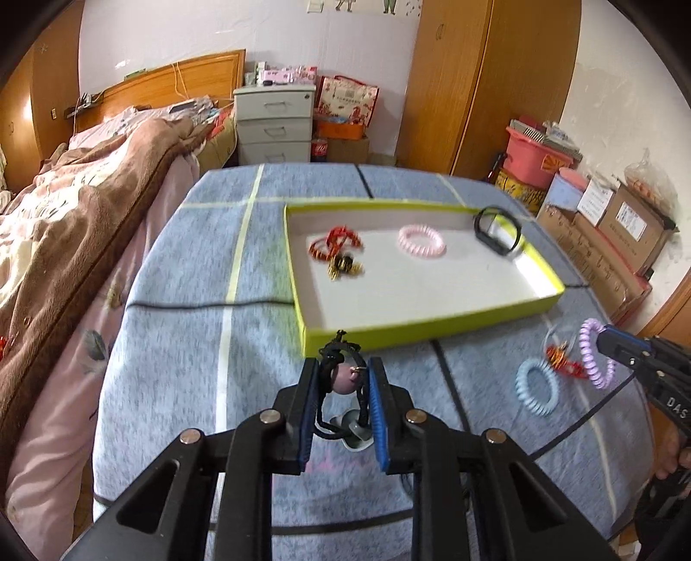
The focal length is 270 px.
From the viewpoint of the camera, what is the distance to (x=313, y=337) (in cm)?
15.6

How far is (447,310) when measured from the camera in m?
0.218

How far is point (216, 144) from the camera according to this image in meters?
0.906

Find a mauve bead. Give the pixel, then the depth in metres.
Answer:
[343, 380], 0.112 metres

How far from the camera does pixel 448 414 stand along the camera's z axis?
0.157 meters

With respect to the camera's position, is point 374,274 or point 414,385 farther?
point 374,274

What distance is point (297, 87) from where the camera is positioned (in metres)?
0.952

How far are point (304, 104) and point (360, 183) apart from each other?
1.015 m

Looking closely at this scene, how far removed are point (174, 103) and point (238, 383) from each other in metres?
1.840

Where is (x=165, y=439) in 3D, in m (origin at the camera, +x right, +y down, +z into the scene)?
(-0.110, 0.089, 0.121)

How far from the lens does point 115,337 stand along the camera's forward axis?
0.323m

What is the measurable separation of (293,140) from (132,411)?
4.468ft

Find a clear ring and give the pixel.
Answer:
[550,336]

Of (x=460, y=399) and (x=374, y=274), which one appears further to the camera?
(x=374, y=274)

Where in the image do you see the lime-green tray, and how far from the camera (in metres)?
(367,335), 0.164 metres

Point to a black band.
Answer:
(497,231)

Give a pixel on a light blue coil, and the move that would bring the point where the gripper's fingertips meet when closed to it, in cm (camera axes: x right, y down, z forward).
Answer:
(536,386), offset (16.8, 4.2, 4.3)

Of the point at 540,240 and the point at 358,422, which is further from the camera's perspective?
the point at 540,240

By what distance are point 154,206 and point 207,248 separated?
0.419m

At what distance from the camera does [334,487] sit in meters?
0.122

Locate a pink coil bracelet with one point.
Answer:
[421,241]

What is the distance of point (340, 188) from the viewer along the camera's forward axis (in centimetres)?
34.4

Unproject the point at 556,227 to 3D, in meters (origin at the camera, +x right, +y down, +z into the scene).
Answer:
(0.655, -0.213, 0.589)
